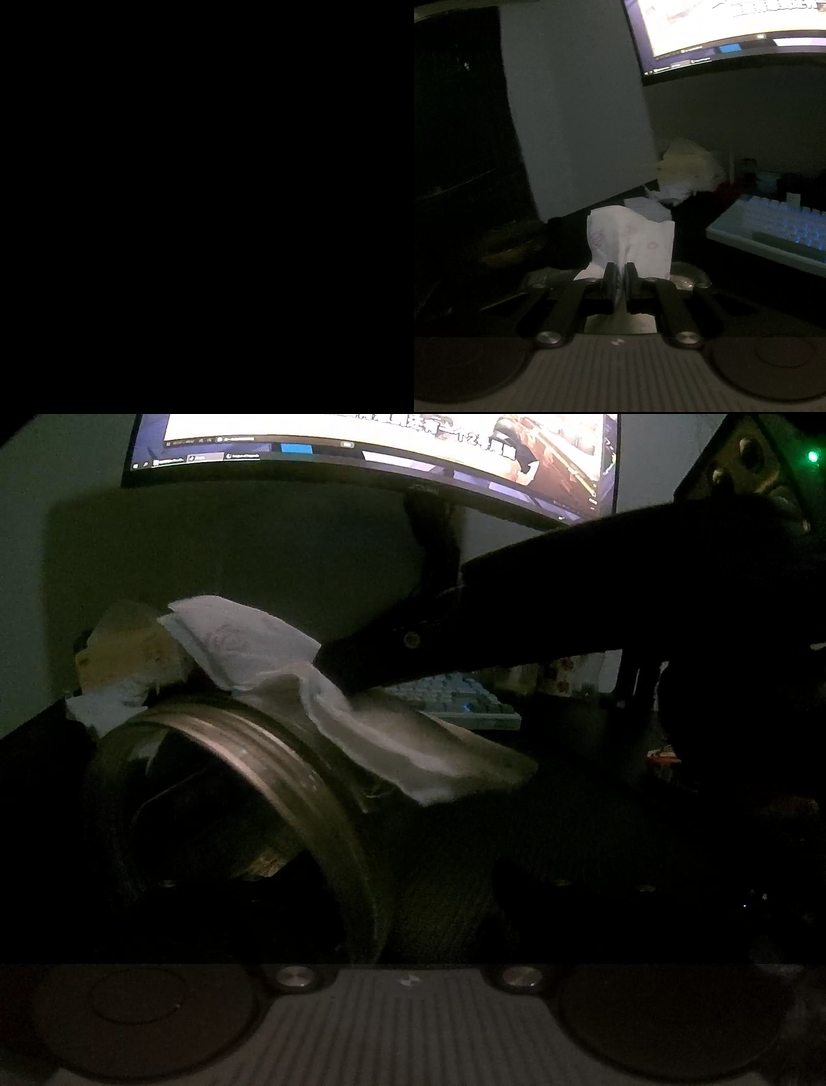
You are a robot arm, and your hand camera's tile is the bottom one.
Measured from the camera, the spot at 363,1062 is 4 cm away.
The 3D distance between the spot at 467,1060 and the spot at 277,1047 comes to 3 cm.
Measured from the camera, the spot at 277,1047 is 4 cm away.
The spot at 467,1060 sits 4 cm from the camera.
